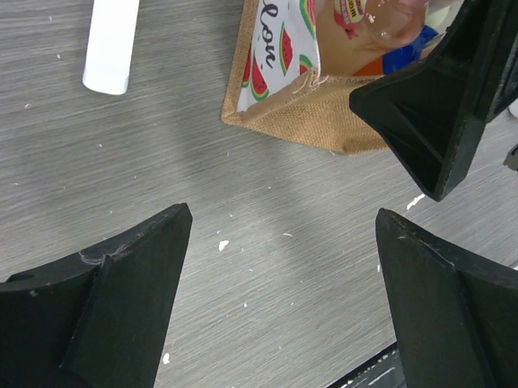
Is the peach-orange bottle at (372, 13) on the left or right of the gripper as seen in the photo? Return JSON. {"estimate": "right"}
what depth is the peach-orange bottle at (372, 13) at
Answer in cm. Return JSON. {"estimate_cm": 17.6}
